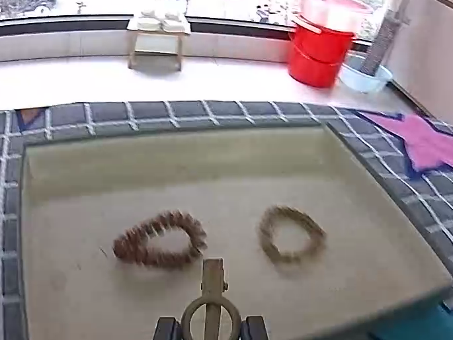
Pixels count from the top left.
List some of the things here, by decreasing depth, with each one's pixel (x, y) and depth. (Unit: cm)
1. red bucket: [305, 69]; 184.7 cm
2. red bucket: [322, 44]; 173.4 cm
3. small white stool: [157, 42]; 173.3 cm
4. brown bead bracelet: [317, 235]; 30.9 cm
5. brown bead bracelet: [131, 247]; 26.3 cm

